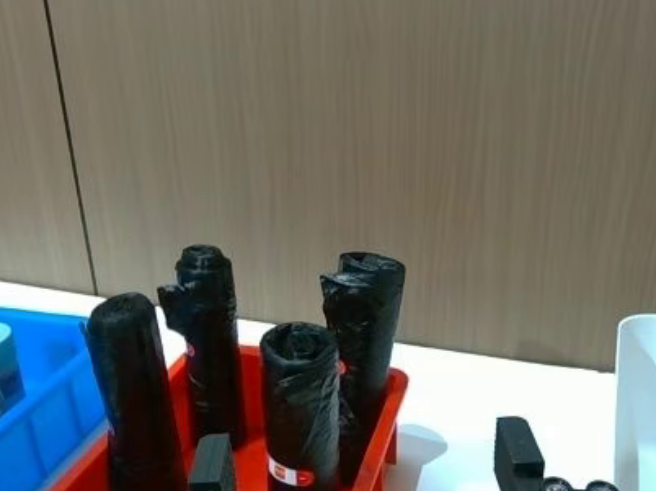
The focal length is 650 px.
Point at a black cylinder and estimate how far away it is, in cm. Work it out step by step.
Pixel: (299, 353)
Edges: (269, 457), (337, 455)
Size in the image = sqrt((337 - 269)**2 + (457 - 455)**2) = 68 px
Actual size ~ 3.7 cm
Distance from the camera = focal length * actual size / size in the image = 650 * 3.7 / 68 = 35.4 cm
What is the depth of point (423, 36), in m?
0.549
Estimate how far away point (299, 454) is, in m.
0.338
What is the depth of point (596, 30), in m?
0.506
